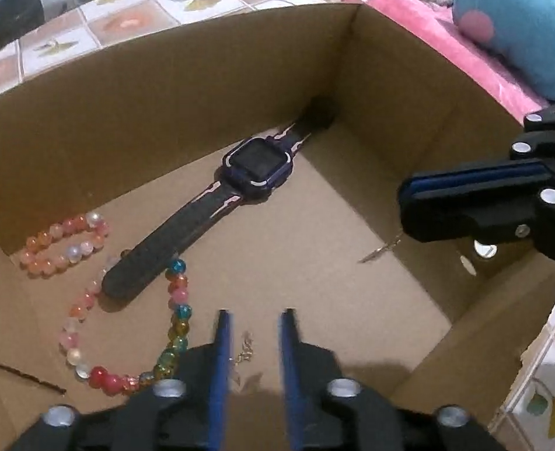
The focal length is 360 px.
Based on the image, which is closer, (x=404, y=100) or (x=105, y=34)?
(x=404, y=100)

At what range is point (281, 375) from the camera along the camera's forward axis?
19.2cm

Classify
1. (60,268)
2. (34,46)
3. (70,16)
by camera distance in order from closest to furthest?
(60,268) < (34,46) < (70,16)

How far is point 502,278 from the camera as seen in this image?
0.22m

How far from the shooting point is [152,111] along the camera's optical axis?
19.8cm

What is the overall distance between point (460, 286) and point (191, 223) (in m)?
0.20

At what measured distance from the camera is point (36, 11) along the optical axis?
938mm

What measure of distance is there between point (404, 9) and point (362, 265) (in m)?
0.42

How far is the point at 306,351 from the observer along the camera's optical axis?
9.6 centimetres

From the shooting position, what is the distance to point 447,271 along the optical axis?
25.1 cm

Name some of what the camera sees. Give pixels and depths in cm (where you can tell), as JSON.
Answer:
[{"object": "cardboard box", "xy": [138, 107], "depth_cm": 18.9}, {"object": "blue plush toy", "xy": [540, 31]}, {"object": "purple watch", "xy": [254, 165], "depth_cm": 24.9}, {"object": "multicoloured bead bracelet", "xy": [114, 329]}, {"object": "pink bead bracelet", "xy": [65, 241]}, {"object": "pink bed", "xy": [429, 31], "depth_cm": 42.3}]

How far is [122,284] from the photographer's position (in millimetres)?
189

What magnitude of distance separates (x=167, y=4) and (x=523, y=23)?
49.6 centimetres

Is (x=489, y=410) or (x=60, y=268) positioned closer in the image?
(x=489, y=410)

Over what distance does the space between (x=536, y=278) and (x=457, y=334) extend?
6.6cm

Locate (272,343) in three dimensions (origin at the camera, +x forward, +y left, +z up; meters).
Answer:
(0.201, 0.002, -0.069)

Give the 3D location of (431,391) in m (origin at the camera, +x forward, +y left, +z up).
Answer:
(0.153, -0.078, -0.082)

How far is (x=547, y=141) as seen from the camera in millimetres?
102
